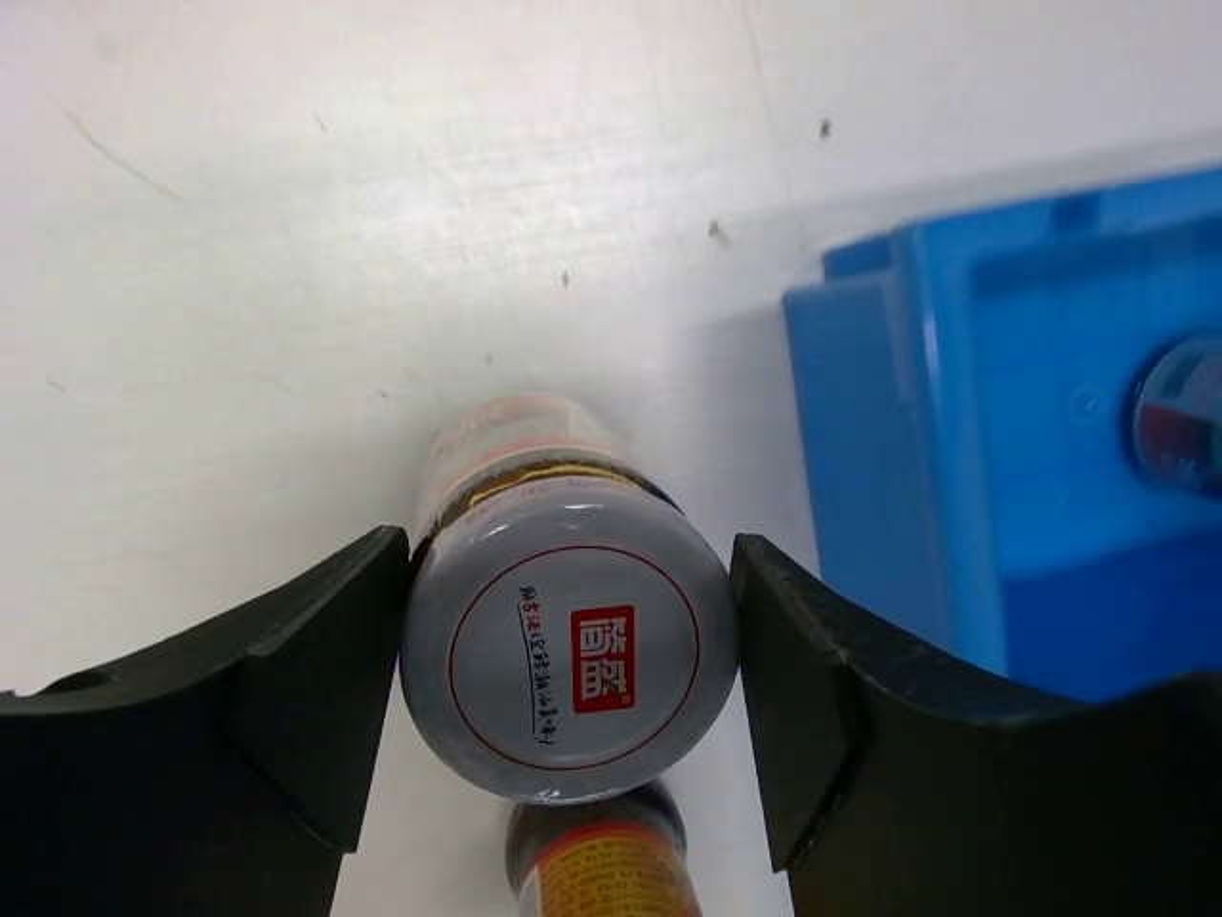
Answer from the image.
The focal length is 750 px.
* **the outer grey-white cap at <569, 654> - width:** 2 in
